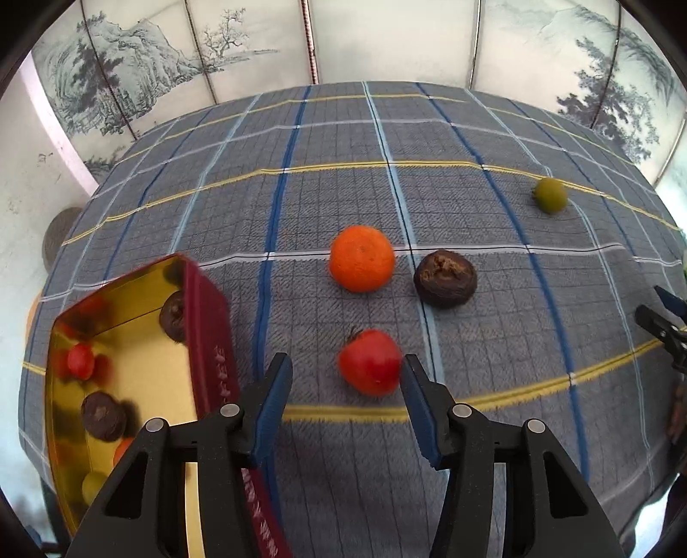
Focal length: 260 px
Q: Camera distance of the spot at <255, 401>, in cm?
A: 7.9 centimeters.
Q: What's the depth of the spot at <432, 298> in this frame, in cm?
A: 15.1 centimeters.
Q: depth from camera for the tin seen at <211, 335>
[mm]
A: 129 millimeters.
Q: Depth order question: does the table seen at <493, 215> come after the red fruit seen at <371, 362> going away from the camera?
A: Yes.
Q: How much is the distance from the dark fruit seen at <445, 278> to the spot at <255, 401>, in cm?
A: 11.9 centimeters.
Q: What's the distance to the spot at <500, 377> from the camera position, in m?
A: 0.134 meters.
